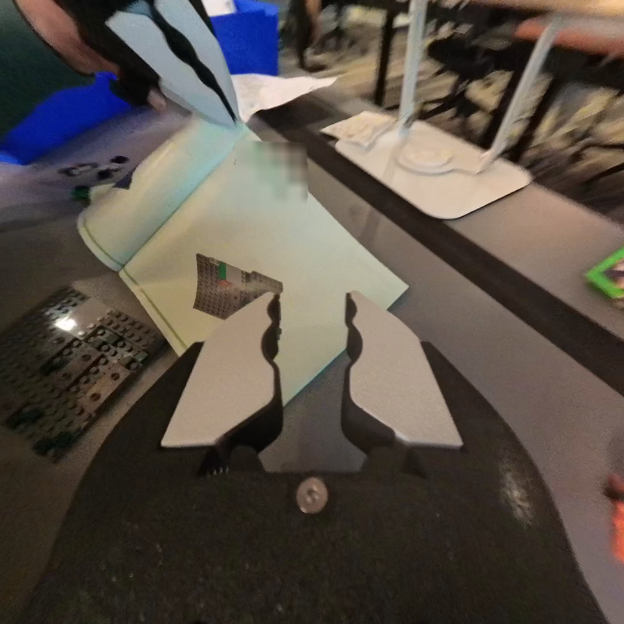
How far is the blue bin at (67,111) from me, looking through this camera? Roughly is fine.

0.40 m.

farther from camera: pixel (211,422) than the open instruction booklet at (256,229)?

No.

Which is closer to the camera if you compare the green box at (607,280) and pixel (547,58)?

The green box at (607,280).

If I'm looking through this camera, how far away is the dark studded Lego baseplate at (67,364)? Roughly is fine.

0.20 m.

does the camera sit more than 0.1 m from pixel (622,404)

Yes.

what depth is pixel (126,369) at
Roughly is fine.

0.19 m.

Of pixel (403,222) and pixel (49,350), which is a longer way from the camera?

Pixel (403,222).

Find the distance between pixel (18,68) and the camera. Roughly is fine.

0.23 m.

